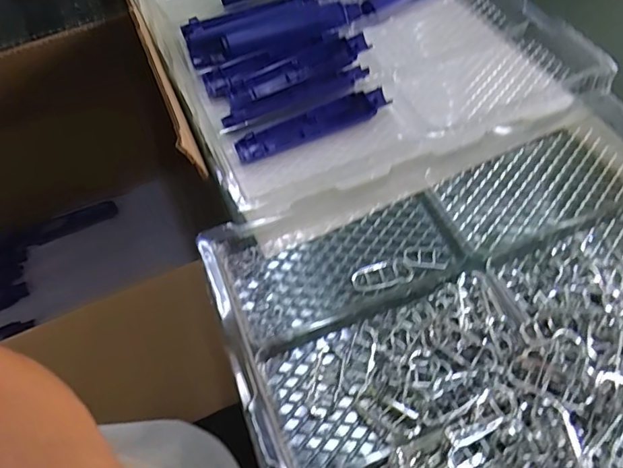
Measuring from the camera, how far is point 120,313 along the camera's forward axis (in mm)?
574

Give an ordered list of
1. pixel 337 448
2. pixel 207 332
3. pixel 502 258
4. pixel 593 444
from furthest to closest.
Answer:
pixel 207 332 > pixel 502 258 > pixel 337 448 > pixel 593 444

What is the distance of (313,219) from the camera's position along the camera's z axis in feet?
1.52

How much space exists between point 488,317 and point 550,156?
8.03 inches

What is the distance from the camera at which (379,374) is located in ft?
1.25

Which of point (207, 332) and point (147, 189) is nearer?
point (207, 332)

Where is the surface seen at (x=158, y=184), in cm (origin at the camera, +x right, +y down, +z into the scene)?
(-28.4, -9.2, 92.7)

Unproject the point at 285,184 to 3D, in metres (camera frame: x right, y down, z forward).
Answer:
(-0.025, -0.048, 0.483)

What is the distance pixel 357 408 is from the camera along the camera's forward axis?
372mm

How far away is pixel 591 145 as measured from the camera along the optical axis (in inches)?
19.68

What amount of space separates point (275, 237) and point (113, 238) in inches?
21.89

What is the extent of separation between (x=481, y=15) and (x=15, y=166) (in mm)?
728

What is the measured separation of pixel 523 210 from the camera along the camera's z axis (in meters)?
0.47

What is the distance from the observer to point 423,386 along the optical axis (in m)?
0.37

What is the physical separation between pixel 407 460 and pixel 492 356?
105mm

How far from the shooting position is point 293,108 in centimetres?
54.0

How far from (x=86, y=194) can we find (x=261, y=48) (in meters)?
0.48

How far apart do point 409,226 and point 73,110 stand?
1.795ft

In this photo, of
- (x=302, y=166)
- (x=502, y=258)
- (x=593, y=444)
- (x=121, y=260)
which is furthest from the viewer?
(x=121, y=260)

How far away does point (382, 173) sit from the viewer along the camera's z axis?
18.52 inches

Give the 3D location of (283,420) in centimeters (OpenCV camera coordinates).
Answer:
(-2.1, 13.8, 37.1)

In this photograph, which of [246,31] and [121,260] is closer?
[246,31]

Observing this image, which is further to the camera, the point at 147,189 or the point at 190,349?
the point at 147,189
